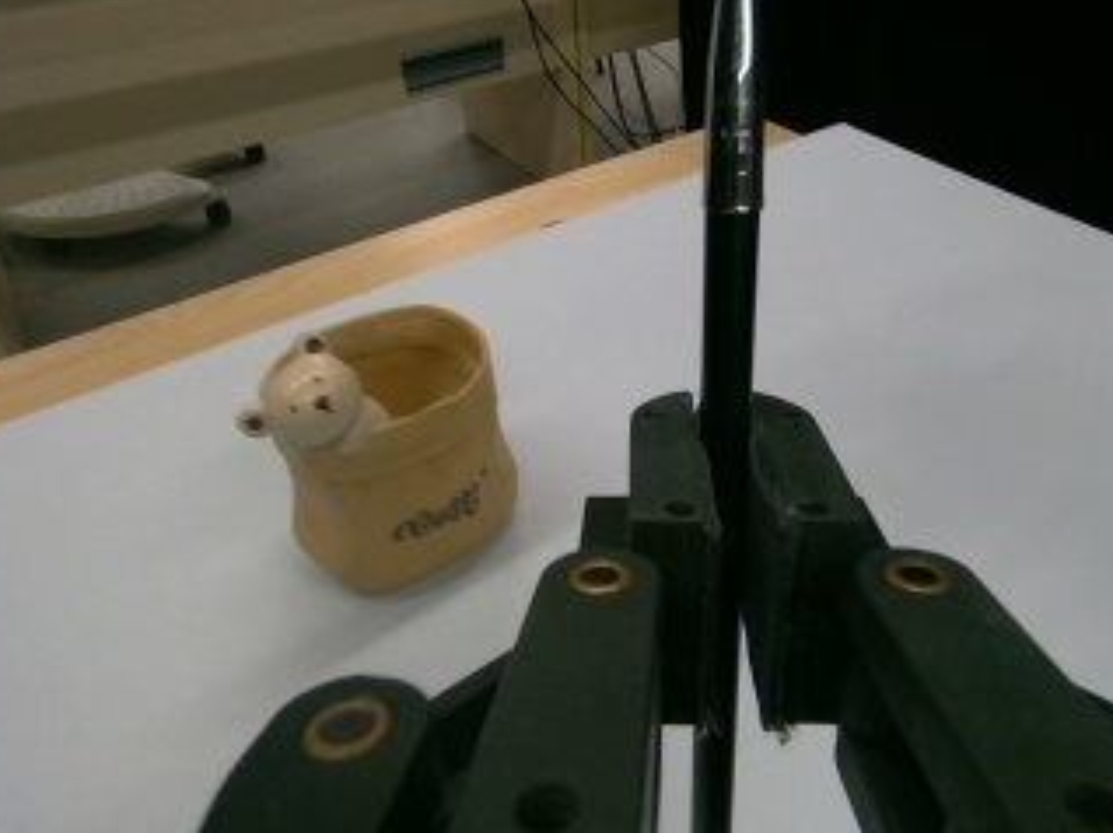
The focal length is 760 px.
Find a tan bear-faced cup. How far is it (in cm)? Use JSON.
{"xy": [376, 407], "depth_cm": 23.9}
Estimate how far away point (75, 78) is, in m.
1.12
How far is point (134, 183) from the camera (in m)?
1.66
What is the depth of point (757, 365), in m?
0.38
